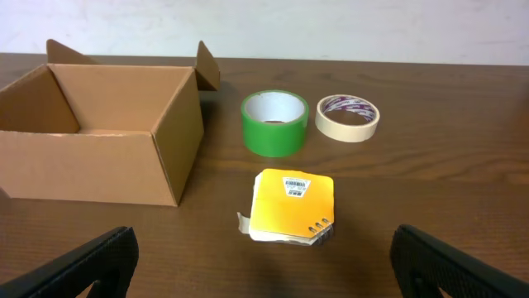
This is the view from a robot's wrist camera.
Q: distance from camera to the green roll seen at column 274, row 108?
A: 398 mm.
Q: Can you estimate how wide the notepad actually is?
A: 81 mm.
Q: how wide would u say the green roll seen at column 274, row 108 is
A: 82 mm.
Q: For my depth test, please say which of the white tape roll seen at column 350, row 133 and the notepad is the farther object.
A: The white tape roll.
